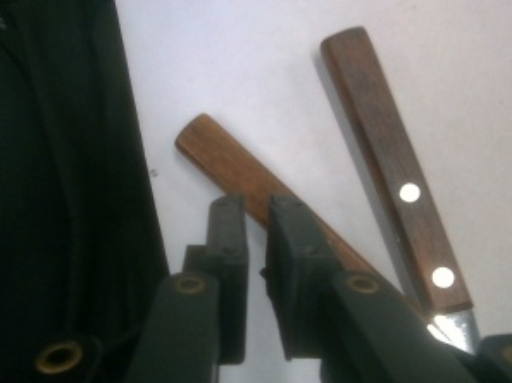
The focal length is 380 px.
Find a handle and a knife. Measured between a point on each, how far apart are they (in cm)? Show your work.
Handle: at (207, 145), depth ≈ 12.7 cm
Knife: at (347, 50), depth ≈ 12.8 cm
Offset across the image ≈ 5.8 cm
Depth offset = 12.8 − 12.7 = 0.1 cm
Distance = √(offset across the image² + depth offset²) = √(5.8² + 0.1²) = 5.8 cm
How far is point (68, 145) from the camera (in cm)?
19.7
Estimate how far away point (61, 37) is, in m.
0.222
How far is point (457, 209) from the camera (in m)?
0.123
